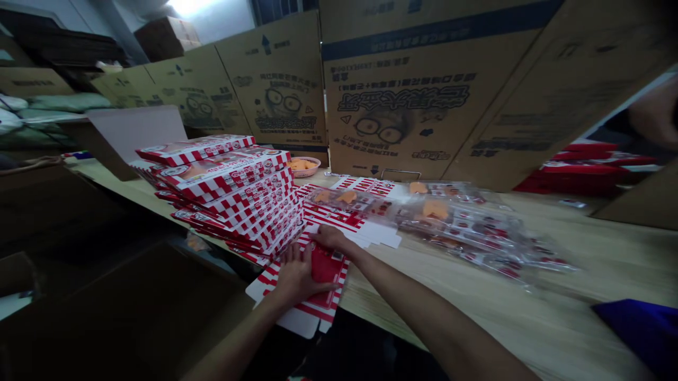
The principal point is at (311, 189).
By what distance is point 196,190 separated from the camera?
23.5 cm

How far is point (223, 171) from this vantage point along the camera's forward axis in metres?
0.262

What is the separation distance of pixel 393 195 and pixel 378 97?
17.52 inches

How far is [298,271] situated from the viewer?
0.343m

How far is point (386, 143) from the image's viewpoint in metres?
0.645

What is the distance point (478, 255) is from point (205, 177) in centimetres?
62.9

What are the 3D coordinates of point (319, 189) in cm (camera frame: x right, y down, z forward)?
(3.6, 0.1, 72.2)

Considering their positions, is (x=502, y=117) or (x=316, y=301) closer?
(x=316, y=301)

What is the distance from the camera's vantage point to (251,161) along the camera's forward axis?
0.965 ft

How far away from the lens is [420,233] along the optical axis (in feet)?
1.528

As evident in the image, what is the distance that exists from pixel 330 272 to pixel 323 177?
56.8 centimetres

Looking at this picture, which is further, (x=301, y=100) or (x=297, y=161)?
(x=297, y=161)

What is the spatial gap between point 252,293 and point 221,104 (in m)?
1.088

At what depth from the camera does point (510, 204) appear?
0.578 metres

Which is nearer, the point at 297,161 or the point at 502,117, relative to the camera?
the point at 502,117

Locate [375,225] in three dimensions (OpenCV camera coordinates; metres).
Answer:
(0.195, 0.148, 0.508)

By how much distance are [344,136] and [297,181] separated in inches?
13.36

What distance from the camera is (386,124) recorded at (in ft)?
1.918

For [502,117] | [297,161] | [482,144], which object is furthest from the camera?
[297,161]

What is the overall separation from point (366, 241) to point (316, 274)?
0.574ft

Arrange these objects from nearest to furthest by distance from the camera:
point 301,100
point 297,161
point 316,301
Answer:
point 316,301 → point 301,100 → point 297,161

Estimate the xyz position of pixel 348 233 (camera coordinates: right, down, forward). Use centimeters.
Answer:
(11.2, 17.3, 49.0)

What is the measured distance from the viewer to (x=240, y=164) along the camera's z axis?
0.283 meters
